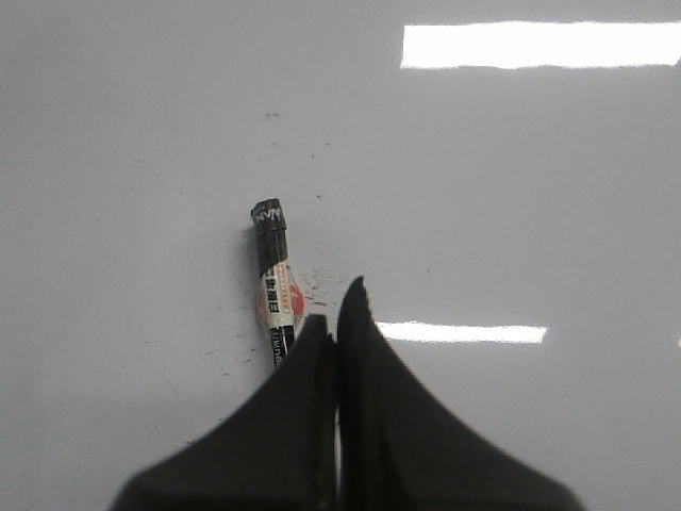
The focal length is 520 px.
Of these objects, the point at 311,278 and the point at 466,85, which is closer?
the point at 311,278

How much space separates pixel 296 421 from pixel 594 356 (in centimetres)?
31.2

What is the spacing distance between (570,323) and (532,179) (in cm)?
9.9

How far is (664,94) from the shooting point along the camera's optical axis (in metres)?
0.38

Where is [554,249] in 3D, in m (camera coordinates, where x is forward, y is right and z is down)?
(0.351, 0.143, 0.012)

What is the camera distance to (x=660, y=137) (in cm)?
36.8

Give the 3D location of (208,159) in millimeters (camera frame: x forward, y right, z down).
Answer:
(364, -93, -51)

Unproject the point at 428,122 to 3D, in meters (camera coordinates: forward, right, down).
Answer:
(0.371, 0.062, -0.077)

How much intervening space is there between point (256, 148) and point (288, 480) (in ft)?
1.06

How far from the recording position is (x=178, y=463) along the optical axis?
63 millimetres

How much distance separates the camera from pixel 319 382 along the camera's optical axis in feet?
0.31

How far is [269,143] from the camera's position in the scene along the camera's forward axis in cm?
36.7

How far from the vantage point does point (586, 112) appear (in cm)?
37.2

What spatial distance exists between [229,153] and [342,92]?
92 mm

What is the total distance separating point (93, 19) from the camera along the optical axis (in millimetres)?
386

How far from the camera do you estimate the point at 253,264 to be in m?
0.35

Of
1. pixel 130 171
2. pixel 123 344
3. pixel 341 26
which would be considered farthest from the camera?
pixel 341 26

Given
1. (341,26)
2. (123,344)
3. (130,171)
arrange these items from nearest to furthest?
(123,344) → (130,171) → (341,26)

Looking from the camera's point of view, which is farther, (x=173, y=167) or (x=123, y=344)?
(x=173, y=167)

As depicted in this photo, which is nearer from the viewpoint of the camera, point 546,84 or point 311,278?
point 311,278

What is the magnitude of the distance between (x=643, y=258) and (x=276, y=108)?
270 mm

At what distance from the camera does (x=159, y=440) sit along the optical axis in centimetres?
32.1

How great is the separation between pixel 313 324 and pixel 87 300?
273 millimetres
